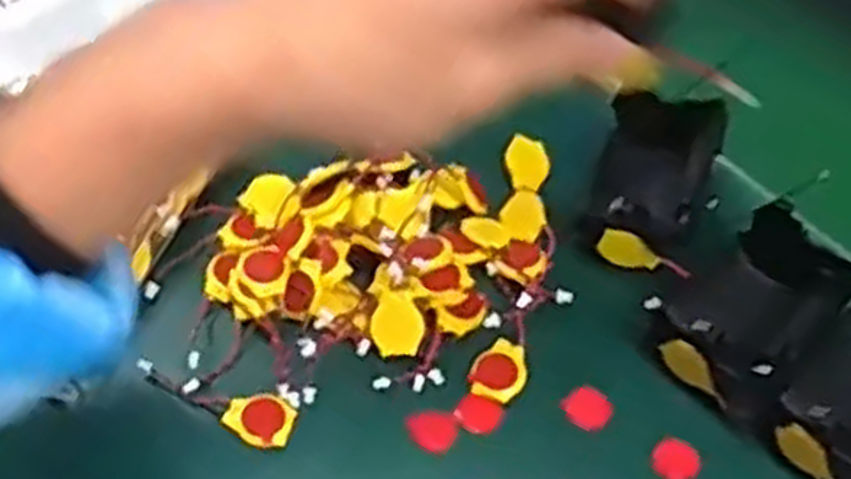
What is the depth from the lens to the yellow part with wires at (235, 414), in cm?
39.0
